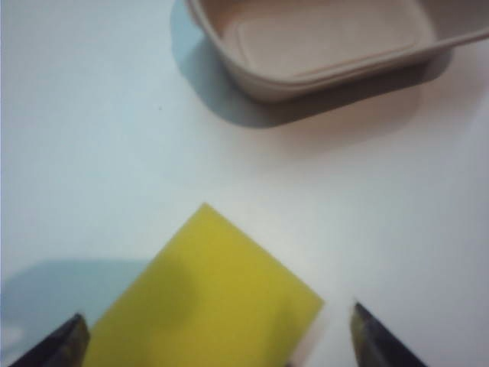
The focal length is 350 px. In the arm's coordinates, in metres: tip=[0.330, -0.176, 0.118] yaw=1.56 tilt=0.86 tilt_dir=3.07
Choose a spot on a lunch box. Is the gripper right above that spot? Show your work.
Lunch box: at (267, 87)
Spot straight below the gripper: (217, 318)
Offset right in the image ≈ 0.019 m
Offset up in the image ≈ 0.108 m
Image right, in the arm's axes = (cos(yaw), sin(yaw)) = (cos(1.56), sin(1.56)) = (0.011, 1.000)
Image up, in the arm's axes = (-sin(yaw), cos(yaw)) = (-1.000, 0.011)
Move = offset right * image right + offset up * image up = 0.019 * (0.011, 1.000) + 0.108 * (-1.000, 0.011) = (-0.108, 0.020) m
Target = tip + move = (0.330, -0.176) + (-0.108, 0.020) = (0.222, -0.156) m
Length of the move = sqrt((-0.108)^2 + 0.020^2) = 0.110 m
Lined up (within 0.02 m)? 0.110 >= 0.02, so no
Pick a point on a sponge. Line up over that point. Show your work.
Sponge: at (207, 299)
Spot straight below the gripper: (217, 318)
Offset right in the image ≈ -0.004 m
Offset up in the image ≈ 0.007 m
Image right, in the arm's axes = (cos(yaw), sin(yaw)) = (cos(1.56), sin(1.56)) = (0.011, 1.000)
Image up, in the arm's axes = (-sin(yaw), cos(yaw)) = (-1.000, 0.011)
Move = offset right * image right + offset up * image up = -0.004 * (0.011, 1.000) + 0.007 * (-1.000, 0.011) = (-0.007, -0.004) m
Target = tip + move = (0.330, -0.176) + (-0.007, -0.004) = (0.323, -0.180) m
Length of the move = sqrt((-0.007)^2 + (-0.004)^2) = 0.008 m
Lined up before the move (within 0.02 m)? 0.008 < 0.02, so yes
